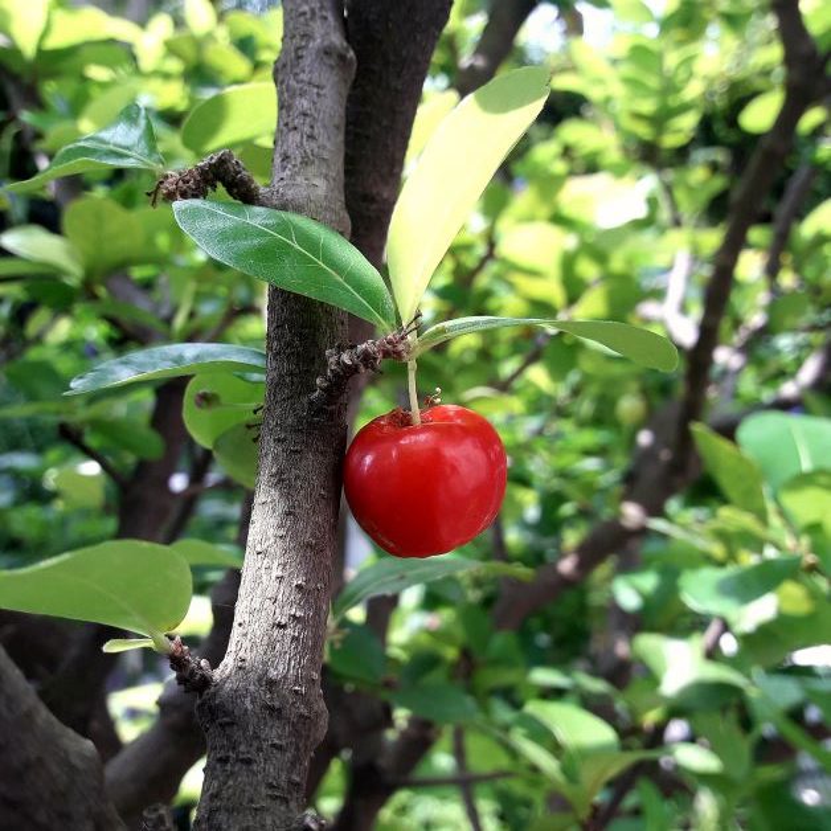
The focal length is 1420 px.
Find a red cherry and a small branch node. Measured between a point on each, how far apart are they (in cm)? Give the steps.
Red cherry: pixel (425, 479), depth ≈ 18.6 cm
Small branch node: pixel (209, 180), depth ≈ 19.0 cm
Gap across the image ≈ 4.9 cm
Depth gap = 19.0 − 18.6 = 0.4 cm
Distance = √(gap across the image² + depth gap²) = √(4.9² + 0.4²) = 4.9 cm
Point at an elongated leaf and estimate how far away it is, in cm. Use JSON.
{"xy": [580, 328], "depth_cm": 17.8}
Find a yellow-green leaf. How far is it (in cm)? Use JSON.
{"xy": [457, 177], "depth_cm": 19.2}
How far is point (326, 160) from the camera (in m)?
0.194
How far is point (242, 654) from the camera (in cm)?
16.1
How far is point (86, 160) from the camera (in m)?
0.197
